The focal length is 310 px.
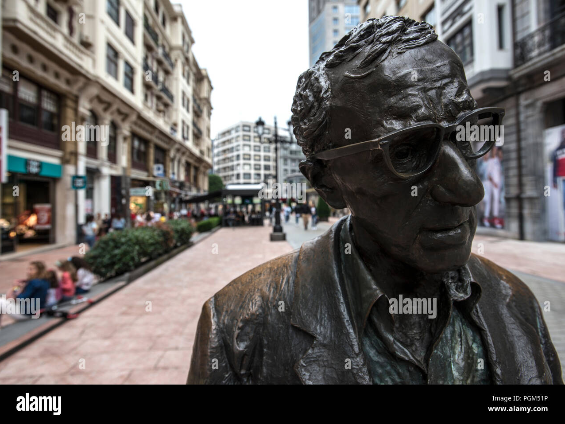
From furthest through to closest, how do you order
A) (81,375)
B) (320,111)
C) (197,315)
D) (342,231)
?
(197,315)
(81,375)
(342,231)
(320,111)

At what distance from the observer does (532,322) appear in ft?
3.64

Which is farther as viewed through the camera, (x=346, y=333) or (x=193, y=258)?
(x=193, y=258)

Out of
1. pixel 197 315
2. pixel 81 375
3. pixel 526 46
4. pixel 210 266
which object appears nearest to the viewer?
pixel 81 375

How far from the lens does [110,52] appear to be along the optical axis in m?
17.9

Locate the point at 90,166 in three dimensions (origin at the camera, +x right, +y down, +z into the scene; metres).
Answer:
(-10.36, -2.43, 16.45)

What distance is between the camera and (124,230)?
8642 mm

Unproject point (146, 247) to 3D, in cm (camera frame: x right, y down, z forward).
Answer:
(-383, 100, 861)

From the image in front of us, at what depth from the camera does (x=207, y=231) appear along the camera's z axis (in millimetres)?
20383

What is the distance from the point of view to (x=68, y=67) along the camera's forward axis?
13.8m

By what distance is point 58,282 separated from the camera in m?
5.51

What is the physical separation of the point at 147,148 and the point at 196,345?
27.0 m

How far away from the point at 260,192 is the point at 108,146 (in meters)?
10.7

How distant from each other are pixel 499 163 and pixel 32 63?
811 inches

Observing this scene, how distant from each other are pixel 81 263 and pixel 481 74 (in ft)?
51.7

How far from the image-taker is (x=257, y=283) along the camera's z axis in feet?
3.77

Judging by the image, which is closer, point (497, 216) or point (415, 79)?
point (415, 79)

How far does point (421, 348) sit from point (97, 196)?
19.6 m

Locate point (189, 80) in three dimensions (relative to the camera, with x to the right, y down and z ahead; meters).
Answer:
(-11.02, -15.54, 36.08)

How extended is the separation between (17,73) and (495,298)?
16.0 m

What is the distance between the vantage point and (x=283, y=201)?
174 ft

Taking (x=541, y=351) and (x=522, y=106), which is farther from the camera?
(x=522, y=106)
